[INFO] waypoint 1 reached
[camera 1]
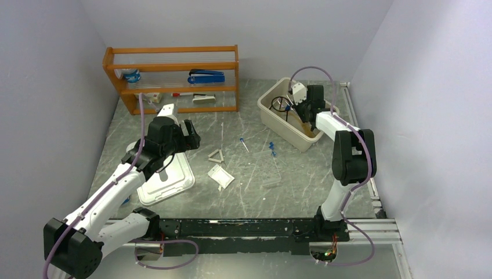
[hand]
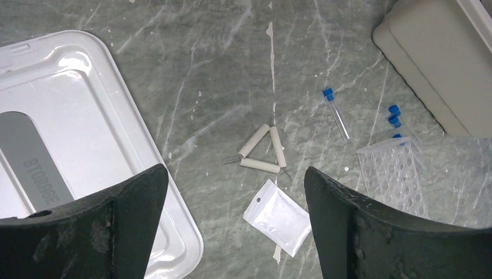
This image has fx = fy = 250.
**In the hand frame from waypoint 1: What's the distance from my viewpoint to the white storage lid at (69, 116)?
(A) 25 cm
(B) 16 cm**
(A)

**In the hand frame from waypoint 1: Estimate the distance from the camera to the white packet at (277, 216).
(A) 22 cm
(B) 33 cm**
(B)

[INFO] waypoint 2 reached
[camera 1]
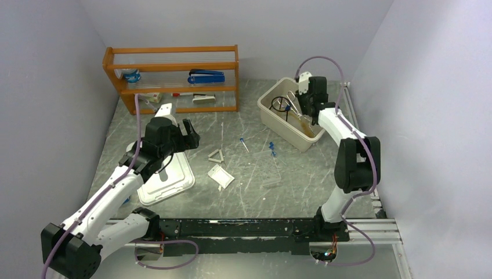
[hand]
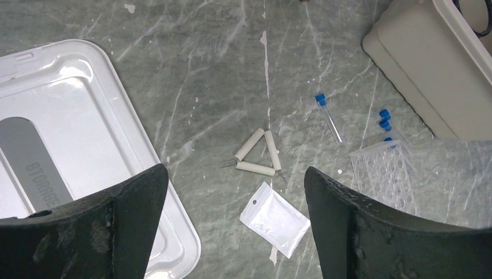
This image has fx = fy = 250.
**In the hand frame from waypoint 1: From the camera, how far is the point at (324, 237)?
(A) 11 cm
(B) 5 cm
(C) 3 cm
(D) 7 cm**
(A)

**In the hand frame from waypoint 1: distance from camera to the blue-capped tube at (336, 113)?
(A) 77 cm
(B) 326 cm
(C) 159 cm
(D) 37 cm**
(D)

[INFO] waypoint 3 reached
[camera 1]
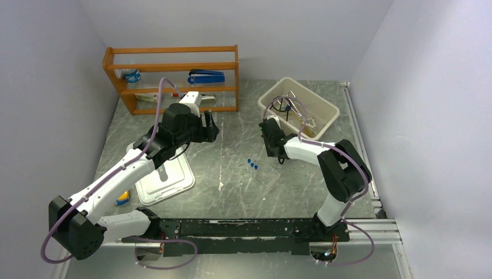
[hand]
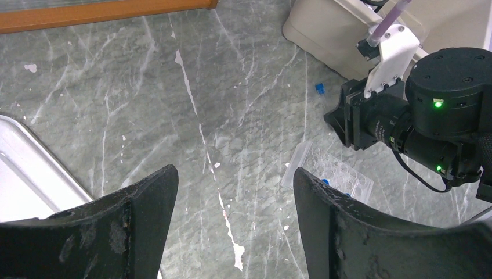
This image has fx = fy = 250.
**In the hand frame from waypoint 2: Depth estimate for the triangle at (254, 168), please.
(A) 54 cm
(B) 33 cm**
(B)

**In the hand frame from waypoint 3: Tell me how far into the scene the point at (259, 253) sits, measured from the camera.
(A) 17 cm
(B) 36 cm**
(B)

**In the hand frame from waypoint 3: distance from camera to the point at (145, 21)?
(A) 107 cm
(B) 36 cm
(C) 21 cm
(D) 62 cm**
(B)

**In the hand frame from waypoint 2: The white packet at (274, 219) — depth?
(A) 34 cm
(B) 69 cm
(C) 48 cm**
(A)

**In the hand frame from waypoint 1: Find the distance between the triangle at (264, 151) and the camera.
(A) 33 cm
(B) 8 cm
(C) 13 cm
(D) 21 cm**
(A)

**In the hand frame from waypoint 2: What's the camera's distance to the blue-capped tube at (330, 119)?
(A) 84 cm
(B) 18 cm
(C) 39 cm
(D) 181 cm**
(C)

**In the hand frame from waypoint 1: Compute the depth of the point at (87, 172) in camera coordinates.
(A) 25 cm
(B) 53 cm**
(A)

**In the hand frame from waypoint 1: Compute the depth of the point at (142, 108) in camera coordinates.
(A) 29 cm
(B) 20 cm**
(A)

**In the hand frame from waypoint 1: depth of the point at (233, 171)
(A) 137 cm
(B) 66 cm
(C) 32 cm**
(C)

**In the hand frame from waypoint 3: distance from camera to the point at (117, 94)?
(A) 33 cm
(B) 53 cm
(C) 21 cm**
(A)

